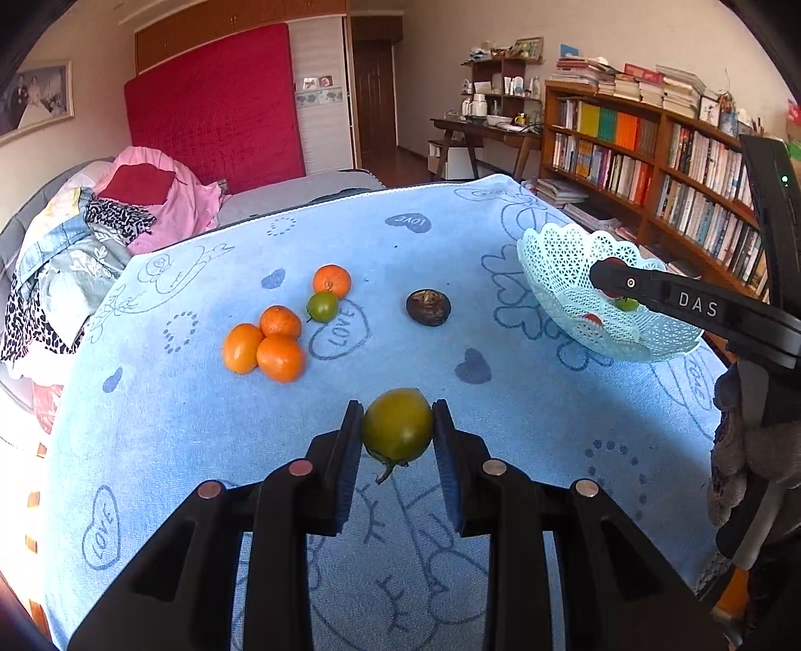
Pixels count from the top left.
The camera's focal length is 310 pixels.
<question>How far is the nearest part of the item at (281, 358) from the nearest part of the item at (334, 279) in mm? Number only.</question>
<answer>74</answer>
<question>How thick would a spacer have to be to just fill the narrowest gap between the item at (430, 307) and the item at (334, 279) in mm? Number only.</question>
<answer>61</answer>
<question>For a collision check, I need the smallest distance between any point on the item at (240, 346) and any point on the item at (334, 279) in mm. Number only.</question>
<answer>74</answer>
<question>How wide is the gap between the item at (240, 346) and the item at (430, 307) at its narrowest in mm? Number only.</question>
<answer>133</answer>
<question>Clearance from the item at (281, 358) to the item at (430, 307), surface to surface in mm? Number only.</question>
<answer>103</answer>
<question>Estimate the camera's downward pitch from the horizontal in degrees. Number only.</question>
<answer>45</answer>
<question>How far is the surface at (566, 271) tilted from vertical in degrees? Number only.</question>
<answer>57</answer>
